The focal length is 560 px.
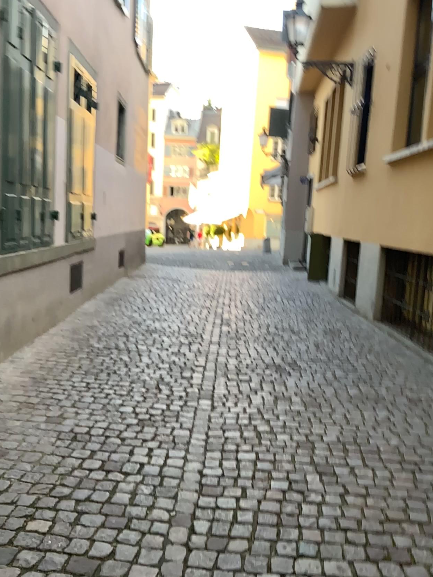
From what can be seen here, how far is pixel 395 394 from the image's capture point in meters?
4.37

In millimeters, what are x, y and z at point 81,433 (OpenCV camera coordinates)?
(-781, 837, 3220)

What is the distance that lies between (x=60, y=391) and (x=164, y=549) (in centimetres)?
192

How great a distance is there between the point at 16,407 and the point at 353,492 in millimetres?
2112

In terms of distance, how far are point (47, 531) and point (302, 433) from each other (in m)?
1.70

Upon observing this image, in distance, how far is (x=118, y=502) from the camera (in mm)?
2495

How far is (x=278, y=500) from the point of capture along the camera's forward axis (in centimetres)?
260

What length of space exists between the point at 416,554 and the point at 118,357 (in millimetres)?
3015

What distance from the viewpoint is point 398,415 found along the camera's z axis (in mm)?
3905

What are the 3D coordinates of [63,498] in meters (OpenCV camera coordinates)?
(-0.69, 0.94, 2.50)

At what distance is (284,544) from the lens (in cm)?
225

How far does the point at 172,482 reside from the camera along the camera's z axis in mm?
2735

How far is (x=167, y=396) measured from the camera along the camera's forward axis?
3957 mm

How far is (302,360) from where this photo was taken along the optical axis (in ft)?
16.1

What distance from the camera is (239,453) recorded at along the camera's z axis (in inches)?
122

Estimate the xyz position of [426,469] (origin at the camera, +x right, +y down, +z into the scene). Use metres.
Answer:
(1.15, 0.99, 3.03)
